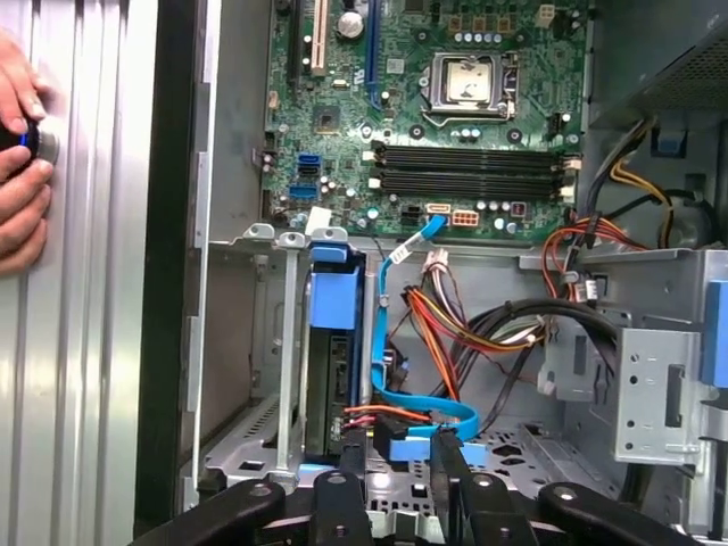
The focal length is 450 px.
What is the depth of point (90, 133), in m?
0.390
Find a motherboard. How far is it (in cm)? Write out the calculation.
Location: (413, 110)
Endpoints: (267, 105), (581, 124)
Size in the image = √((581 - 267)² + (124 - 105)²) = 315 px
Actual size ≈ 24.5 cm
Distance = focal length · actual size / size in the image = 450 · 24.5 / 315 = 35.0 cm
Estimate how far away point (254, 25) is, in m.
0.327
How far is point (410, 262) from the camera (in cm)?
36.5
